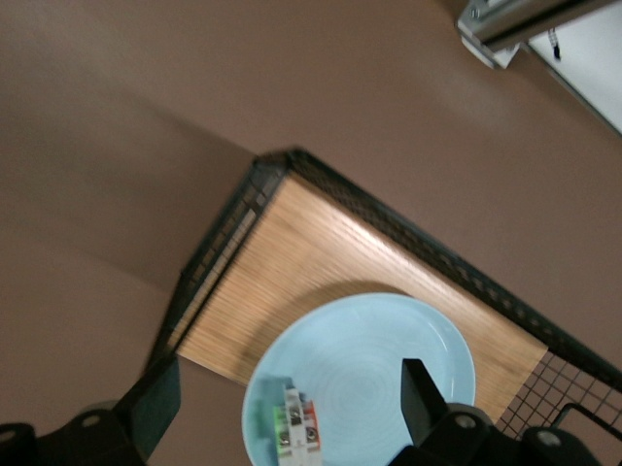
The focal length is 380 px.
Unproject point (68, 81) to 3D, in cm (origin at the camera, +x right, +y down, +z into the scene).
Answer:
(-23.6, -15.0, 35.9)

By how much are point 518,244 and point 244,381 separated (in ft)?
1.292

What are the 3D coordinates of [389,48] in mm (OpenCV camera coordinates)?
(83, -208, 412)

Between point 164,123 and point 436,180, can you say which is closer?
point 164,123

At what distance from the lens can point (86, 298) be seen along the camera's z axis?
398mm

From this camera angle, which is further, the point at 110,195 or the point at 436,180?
the point at 436,180

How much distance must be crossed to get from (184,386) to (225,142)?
0.284 meters

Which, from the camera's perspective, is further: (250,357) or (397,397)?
(397,397)

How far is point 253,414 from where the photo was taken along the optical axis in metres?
0.257

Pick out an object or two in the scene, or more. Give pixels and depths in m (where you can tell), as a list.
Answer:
- wire basket [311, 263]
- pale blue plate [389, 340]: 0.292 m
- red button [296, 428]: 0.264 m

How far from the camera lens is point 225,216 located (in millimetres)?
402

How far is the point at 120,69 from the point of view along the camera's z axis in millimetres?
366

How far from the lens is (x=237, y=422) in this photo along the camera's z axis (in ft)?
1.505

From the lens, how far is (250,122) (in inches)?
15.68

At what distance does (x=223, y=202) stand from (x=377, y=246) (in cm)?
19.8

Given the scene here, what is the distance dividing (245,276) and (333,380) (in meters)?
0.107

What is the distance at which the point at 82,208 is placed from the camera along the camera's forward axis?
38.2cm

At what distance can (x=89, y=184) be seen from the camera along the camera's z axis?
14.93 inches
